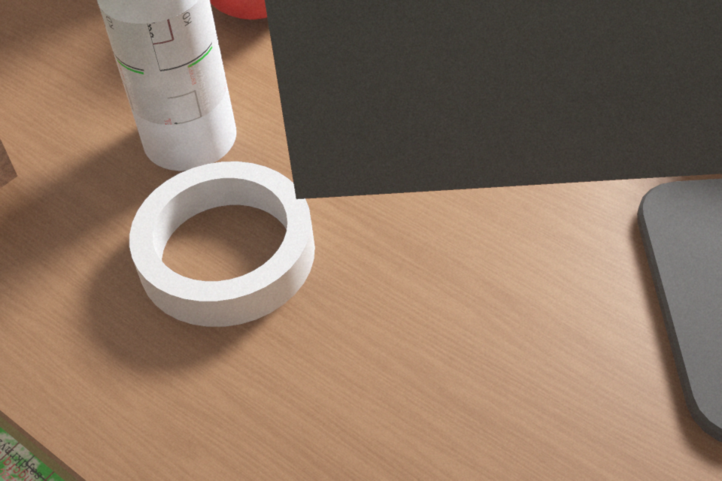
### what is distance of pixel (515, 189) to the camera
From the viewpoint of this photo, pixel (515, 189) is 60.8 cm away.

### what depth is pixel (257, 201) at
In camera coordinates, pixel (257, 201) has a depth of 60.4 cm.

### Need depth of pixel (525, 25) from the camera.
The camera depth at pixel (525, 25) is 38.9 cm.

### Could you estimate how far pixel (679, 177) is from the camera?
The range from the camera to pixel (679, 177) is 60.6 cm.

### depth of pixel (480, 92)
Pixel (480, 92) appears at a camera distance of 41.5 cm.

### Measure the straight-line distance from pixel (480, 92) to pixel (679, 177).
Pixel (480, 92) and pixel (679, 177) are 23.8 cm apart.

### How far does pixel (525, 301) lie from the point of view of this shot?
The photo places pixel (525, 301) at a depth of 55.5 cm.

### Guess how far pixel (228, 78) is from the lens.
In camera coordinates, pixel (228, 78) has a depth of 68.5 cm.

